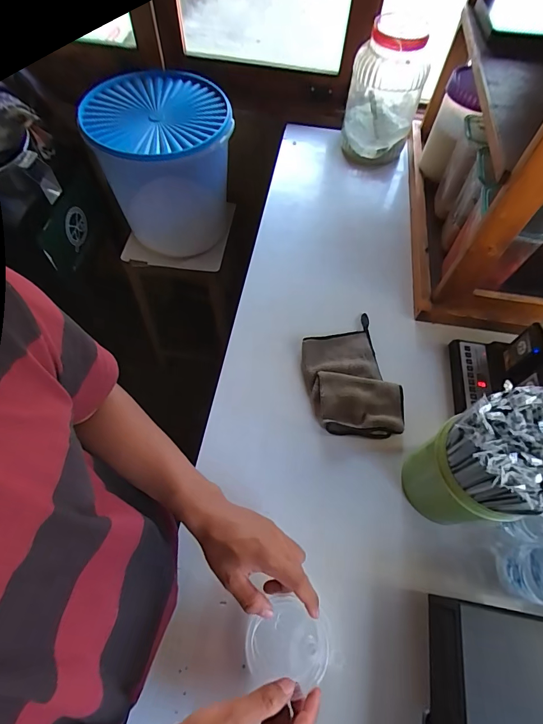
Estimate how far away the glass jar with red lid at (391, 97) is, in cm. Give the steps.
Edges: (409, 12), (359, 163)
Physical size ~ 34.1 cm
Size in the image = sqrt((409 - 359)**2 + (163 - 12)**2) = 159 px
Focal length ~ 370 px
Depth = focal length * physical size / size in the image = 370 * 34.1 / 159 = 79.4 cm
